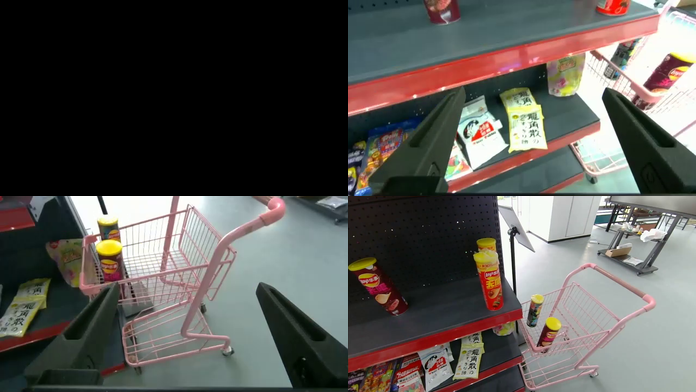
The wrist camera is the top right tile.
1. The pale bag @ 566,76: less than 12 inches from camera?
no
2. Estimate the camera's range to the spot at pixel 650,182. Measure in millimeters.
about 80 millimeters
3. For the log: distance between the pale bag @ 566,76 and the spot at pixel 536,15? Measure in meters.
about 0.389 meters
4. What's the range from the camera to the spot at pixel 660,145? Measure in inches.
about 3.3 inches
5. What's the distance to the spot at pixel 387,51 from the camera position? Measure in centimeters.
about 29.8 centimeters
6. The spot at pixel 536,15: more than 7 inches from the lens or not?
yes
